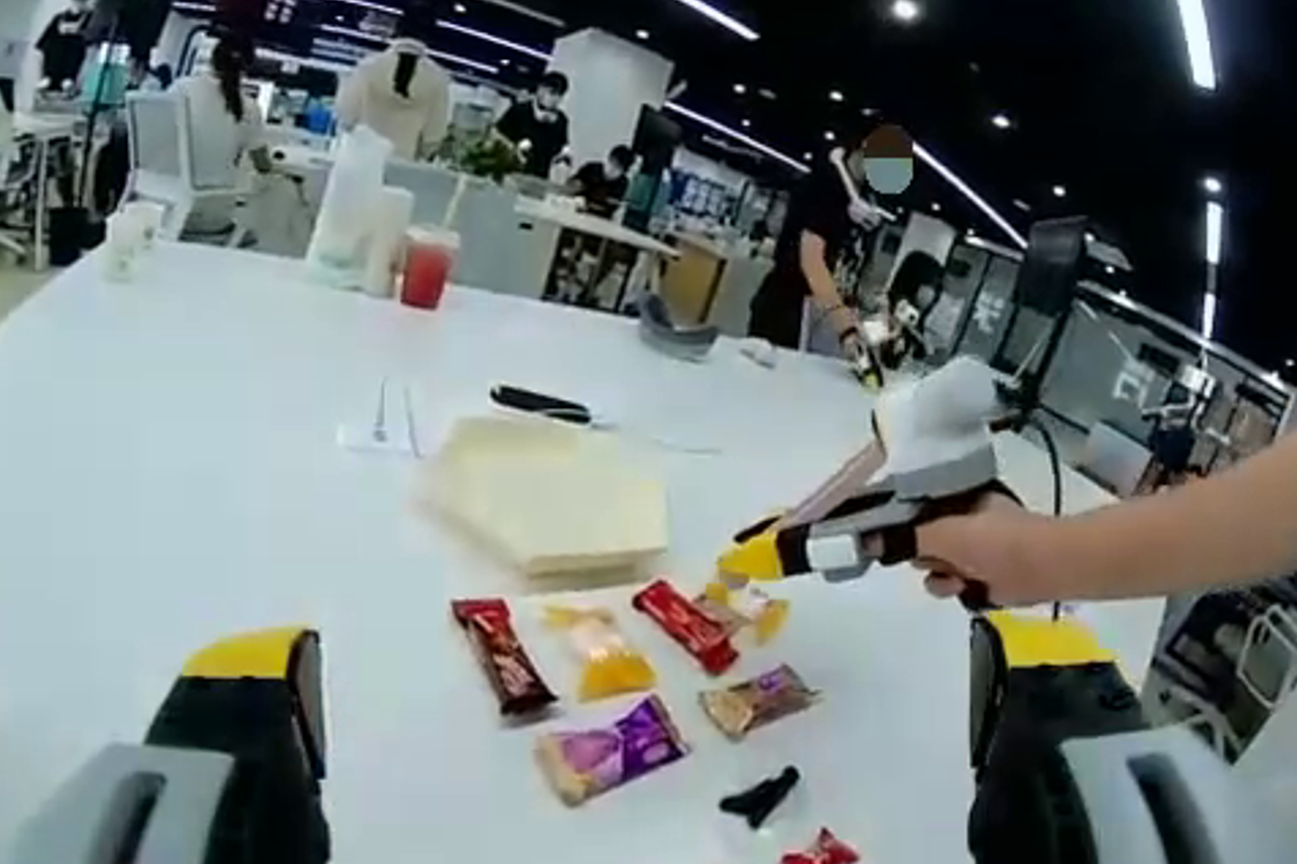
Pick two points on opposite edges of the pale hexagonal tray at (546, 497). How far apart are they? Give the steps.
Actual span ≈ 20.2 cm
Edge pixels: (423, 472), (669, 532)
Span in pixels = √((669 - 423)² + (532 - 472)²) = 253 px
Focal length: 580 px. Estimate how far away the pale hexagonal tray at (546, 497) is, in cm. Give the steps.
Distance from the camera = focal length · actual span / span in pixels = 580 · 20.2 / 253 = 46.3 cm
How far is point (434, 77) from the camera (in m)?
2.109
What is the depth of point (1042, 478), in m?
1.176
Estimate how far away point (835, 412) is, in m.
1.097
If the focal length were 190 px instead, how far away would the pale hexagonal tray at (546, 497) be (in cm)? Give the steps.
Distance from the camera = focal length · actual span / span in pixels = 190 · 20.2 / 253 = 15.2 cm
